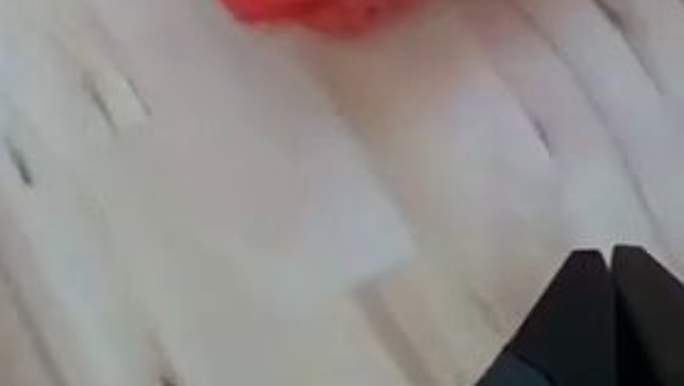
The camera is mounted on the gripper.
Prompt: From where this photo was taken, how far away is the surface at (360, 89) in cm?
Response: 22.8

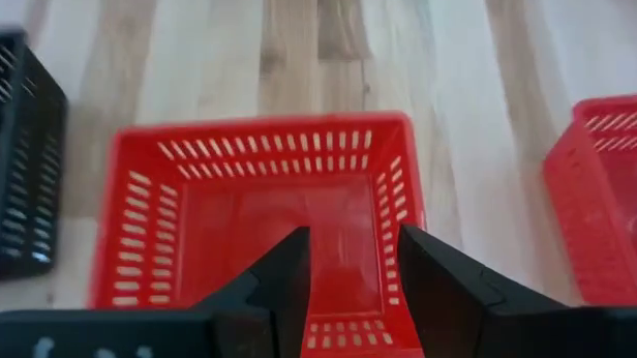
Prompt: From where this photo was taken, how far away is the surface at (520, 162) in cm?
Response: 21.9

